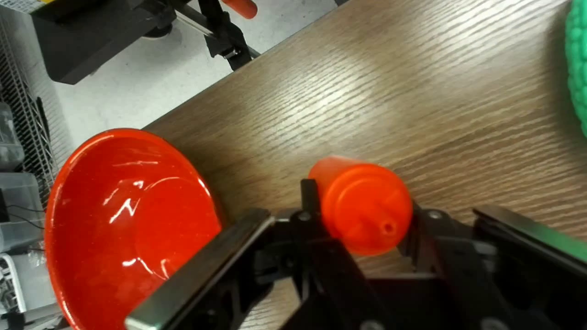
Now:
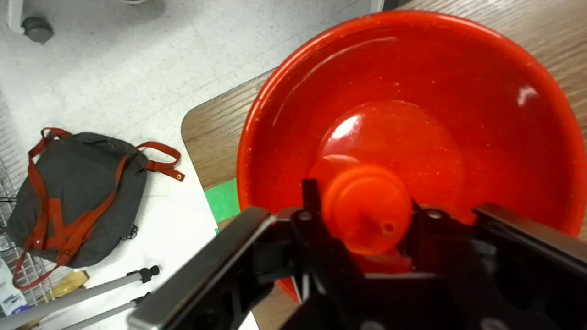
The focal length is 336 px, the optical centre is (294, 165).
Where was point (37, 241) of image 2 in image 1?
hidden
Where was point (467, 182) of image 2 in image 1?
hidden
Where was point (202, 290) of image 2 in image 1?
on the gripper
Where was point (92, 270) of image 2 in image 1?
hidden
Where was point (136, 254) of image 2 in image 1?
hidden
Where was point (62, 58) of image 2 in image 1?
[105, 87]
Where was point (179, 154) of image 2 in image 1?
hidden
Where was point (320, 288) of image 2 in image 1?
on the gripper
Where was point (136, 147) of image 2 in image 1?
hidden
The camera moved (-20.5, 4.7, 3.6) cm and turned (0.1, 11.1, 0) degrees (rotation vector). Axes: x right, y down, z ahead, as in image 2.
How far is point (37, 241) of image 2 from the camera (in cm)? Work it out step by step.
In image 1: hidden, so can't triangulate
Estimated depth ≈ 94.1 cm
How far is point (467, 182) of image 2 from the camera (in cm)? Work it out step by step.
In image 1: hidden, so can't triangulate
Estimated depth ≈ 20.0 cm
